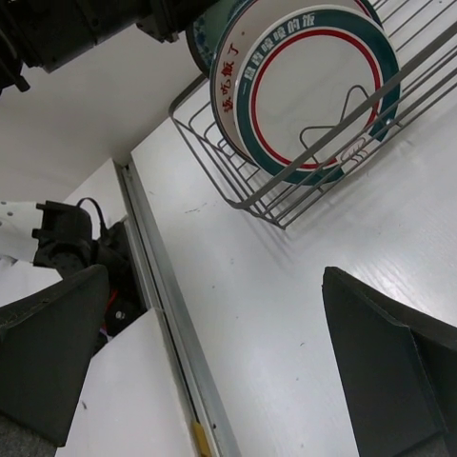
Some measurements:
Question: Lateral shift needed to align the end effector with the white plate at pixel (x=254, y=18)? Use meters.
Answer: 0.029m right

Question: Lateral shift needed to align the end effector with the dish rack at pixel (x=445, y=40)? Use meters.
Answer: 0.193m right

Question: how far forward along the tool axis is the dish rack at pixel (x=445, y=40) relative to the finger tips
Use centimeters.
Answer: around 25.1cm

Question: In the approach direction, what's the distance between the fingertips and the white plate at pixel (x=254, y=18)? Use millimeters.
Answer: around 296mm

